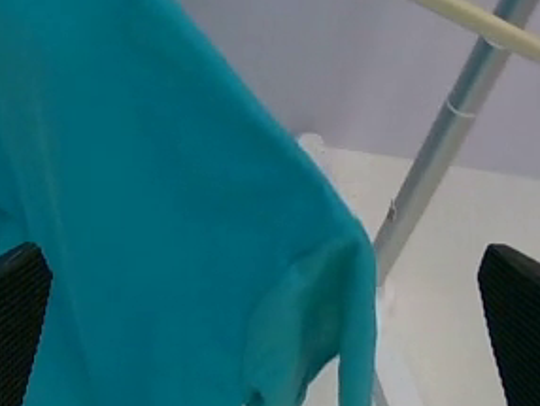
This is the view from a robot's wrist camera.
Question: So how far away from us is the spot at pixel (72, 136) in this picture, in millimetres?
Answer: 365 mm

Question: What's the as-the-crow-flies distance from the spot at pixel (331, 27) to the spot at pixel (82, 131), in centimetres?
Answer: 36.4 cm

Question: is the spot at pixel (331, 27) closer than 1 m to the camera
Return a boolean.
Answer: true

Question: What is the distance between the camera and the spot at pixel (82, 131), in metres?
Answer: 0.356 m

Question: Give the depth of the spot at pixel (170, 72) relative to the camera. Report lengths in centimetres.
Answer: 29.6 cm

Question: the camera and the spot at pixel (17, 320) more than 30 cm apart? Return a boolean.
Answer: false

